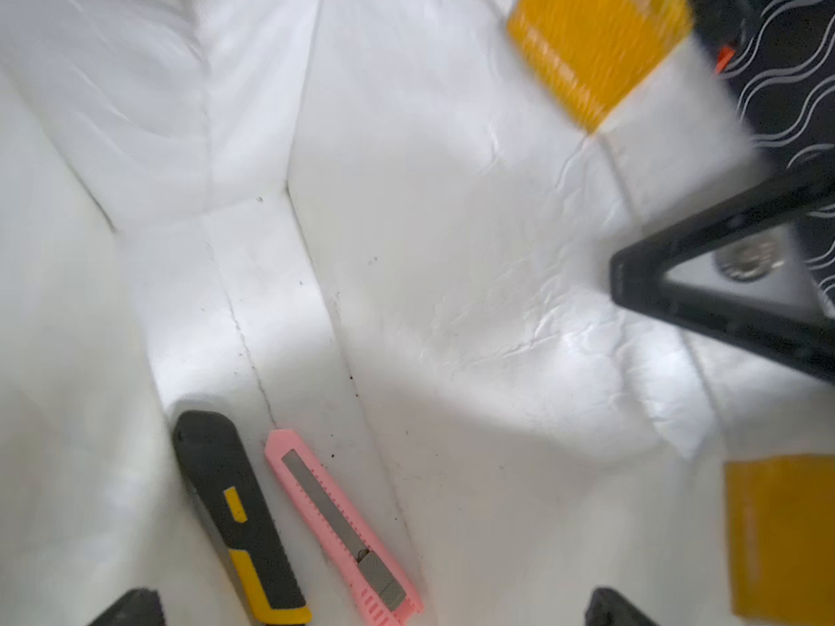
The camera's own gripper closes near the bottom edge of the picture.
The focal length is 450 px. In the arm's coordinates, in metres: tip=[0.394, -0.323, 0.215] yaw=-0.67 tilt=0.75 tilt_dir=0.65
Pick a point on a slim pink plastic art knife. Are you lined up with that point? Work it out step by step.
Slim pink plastic art knife: pixel (342, 539)
Going straight down, the gripper lands at: (306, 534)
Gap right in the image ≈ 0.022 m
Gap up in the image ≈ -0.003 m
Image right, in the arm's axes = (cos(yaw), sin(yaw)) = (cos(-0.67), sin(-0.67)) = (0.784, -0.621)
Image up, in the arm's axes = (-sin(yaw), cos(yaw)) = (0.621, 0.784)
Move = gap right × image right + gap up × image up = 0.022 × (0.784, -0.621) + (-0.003) × (0.621, 0.784) = (0.015, -0.016) m
Target = tip + move = (0.394, -0.323) + (0.015, -0.016) = (0.409, -0.339) m
Length of the move = √(0.015² + (-0.016)²) = 0.022 m
Lined up (within 0.02 m)? 0.022 ≥ 0.02, so no
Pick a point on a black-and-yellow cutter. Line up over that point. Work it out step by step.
Black-and-yellow cutter: pixel (242, 526)
Going straight down, the gripper lands at: (306, 534)
Gap right in the image ≈ -0.039 m
Gap up in the image ≈ 0.006 m
Image right, in the arm's axes = (cos(yaw), sin(yaw)) = (cos(-0.67), sin(-0.67)) = (0.784, -0.621)
Image up, in the arm's axes = (-sin(yaw), cos(yaw)) = (0.621, 0.784)
Move = gap right × image right + gap up × image up = -0.039 × (0.784, -0.621) + 0.006 × (0.621, 0.784) = (-0.027, 0.029) m
Target = tip + move = (0.394, -0.323) + (-0.027, 0.029) = (0.367, -0.294) m
Length of the move = √((-0.027)² + 0.029²) = 0.040 m
Lined up before the move (within 0.02 m)? 0.040 ≥ 0.02, so no
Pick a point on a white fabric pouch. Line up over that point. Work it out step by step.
White fabric pouch: pixel (436, 191)
Going straight down, the gripper lands at: (306, 534)
Gap right in the image ≈ 0.040 m
Gap up in the image ≈ 0.141 m
Image right, in the arm's axes = (cos(yaw), sin(yaw)) = (cos(-0.67), sin(-0.67)) = (0.784, -0.621)
Image up, in the arm's axes = (-sin(yaw), cos(yaw)) = (0.621, 0.784)
Move = gap right × image right + gap up × image up = 0.040 × (0.784, -0.621) + 0.141 × (0.621, 0.784) = (0.119, 0.086) m
Target = tip + move = (0.394, -0.323) + (0.119, 0.086) = (0.513, -0.237) m
Length of the move = √(0.119² + 0.086²) = 0.147 m
Lined up before the move (within 0.02 m)? 0.147 ≥ 0.02, so no
